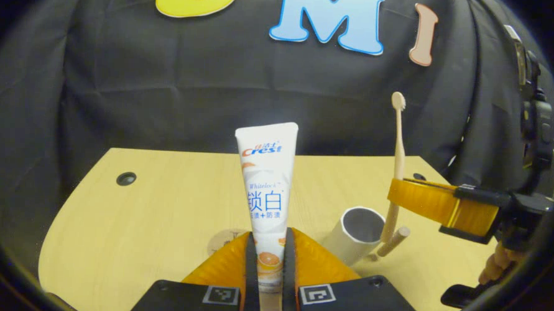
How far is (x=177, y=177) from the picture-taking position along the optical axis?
0.478 meters

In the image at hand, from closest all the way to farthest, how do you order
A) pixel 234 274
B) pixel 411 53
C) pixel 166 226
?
pixel 234 274 < pixel 166 226 < pixel 411 53

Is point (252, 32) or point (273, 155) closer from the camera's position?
point (273, 155)

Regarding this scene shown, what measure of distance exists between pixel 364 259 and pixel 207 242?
1.028 feet

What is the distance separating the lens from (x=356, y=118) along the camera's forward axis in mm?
764

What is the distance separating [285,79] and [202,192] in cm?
49.7

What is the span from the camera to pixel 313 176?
0.565 m

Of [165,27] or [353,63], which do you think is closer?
[165,27]

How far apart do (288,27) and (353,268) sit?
2.561 ft

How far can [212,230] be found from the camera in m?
0.365

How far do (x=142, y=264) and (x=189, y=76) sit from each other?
0.644 m

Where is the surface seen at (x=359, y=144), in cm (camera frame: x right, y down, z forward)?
(37.5, -5.1, 84.6)

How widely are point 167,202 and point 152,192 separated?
58mm

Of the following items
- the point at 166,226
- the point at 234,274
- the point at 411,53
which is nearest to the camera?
the point at 234,274

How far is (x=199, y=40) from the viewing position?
52.5 centimetres

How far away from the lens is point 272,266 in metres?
0.116

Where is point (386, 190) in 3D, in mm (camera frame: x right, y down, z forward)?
(331, 124, 530)

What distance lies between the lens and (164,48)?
0.510 meters

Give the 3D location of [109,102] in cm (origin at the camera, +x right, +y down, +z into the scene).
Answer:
(-66.8, -23.2, 55.7)

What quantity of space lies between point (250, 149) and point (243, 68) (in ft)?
1.971

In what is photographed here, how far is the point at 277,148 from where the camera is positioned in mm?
113

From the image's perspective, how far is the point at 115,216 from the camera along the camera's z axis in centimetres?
32.1

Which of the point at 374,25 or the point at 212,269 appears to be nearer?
the point at 212,269
